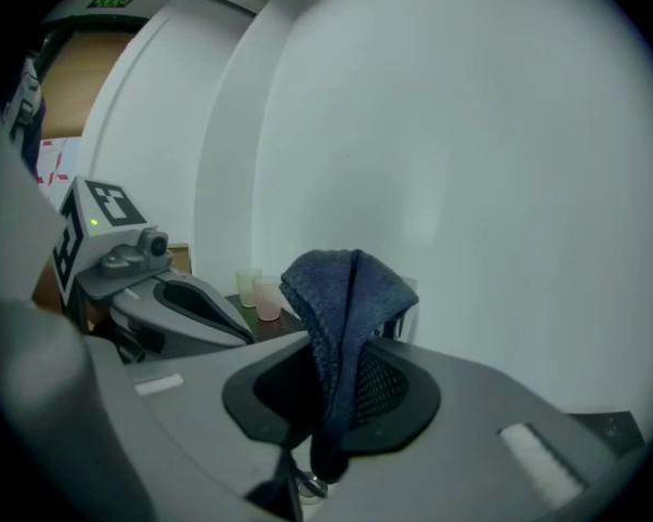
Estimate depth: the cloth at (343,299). Close to 8.6 cm.
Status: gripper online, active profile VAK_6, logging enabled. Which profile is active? The active profile is VAK_6.
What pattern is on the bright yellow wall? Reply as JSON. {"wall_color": "white", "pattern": null, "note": "The wall is plain white, not bright yellow."}
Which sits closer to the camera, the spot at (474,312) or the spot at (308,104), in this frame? The spot at (474,312), by the look of it.
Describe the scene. A dark blue cloth hangs in the grip of a grey gripper, in front of a plain white wall. To the left are another grey device with black and white markers and a green light, and two pale translucent cups on a dark surface. A doorway with a green sign above it is visible at the upper left.
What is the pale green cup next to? A pale pink cup
